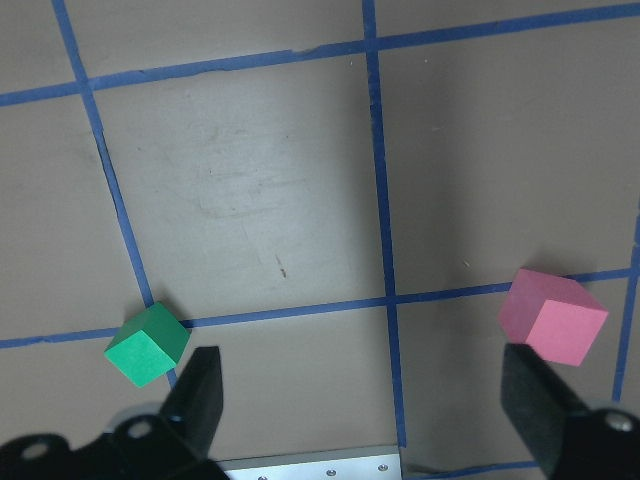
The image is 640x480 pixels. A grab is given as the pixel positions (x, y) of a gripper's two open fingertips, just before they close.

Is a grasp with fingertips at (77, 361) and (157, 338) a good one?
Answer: No

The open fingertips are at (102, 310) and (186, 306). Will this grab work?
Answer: No

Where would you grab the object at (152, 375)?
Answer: [[107, 333], [190, 331]]

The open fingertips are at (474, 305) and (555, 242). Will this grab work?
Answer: No

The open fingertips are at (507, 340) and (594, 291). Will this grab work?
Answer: Yes

